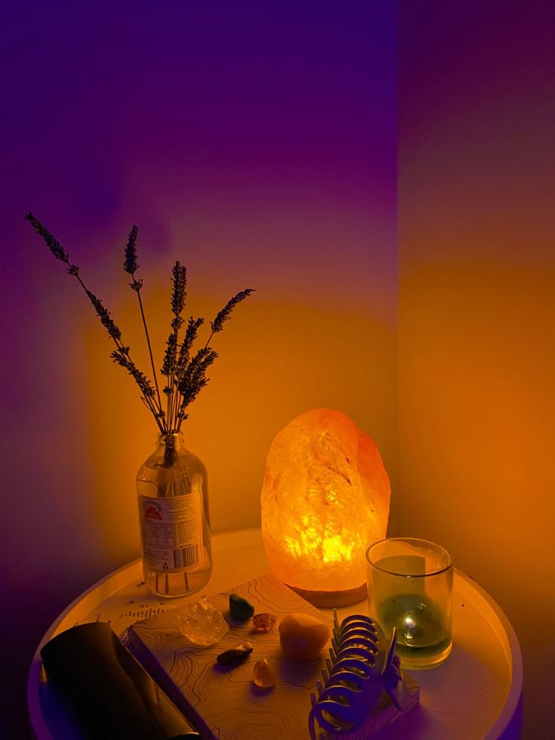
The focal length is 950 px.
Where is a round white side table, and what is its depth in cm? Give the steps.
Pixel: (446, 687)
Edge pixels: (61, 615), (521, 672)
Apparent size = √((521 - 61)² + (672 - 615)²) = 464 px
Physical size ≈ 40.8 cm
Depth = focal length · physical size / apparent size = 950 · 40.8 / 464 = 83.5 cm
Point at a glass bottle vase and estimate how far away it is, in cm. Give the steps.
Pixel: (174, 520)
Edge pixels: (170, 434), (177, 595)
Apparent size = √((177 - 170)² + (595 - 434)²) = 161 px
Physical size ≈ 15.6 cm
Depth = focal length · physical size / apparent size = 950 · 15.6 / 161 = 92.0 cm
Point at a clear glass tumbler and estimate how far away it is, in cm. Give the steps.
Pixel: (412, 597)
Edge pixels: (397, 537), (430, 667)
Apparent size = √((430 - 397)² + (667 - 537)²) = 134 px
Physical size ≈ 11.8 cm
Depth = focal length · physical size / apparent size = 950 · 11.8 / 134 = 83.7 cm
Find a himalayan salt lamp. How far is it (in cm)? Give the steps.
Pixel: (323, 507)
Edge pixels: (323, 605), (324, 409)
Apparent size = √((324 - 323)² + (605 - 409)²) = 196 px
Physical size ≈ 18.7 cm
Depth = focal length · physical size / apparent size = 950 · 18.7 / 196 = 90.6 cm
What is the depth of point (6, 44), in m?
0.906
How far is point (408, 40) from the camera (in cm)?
106.9
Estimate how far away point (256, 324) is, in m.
1.062
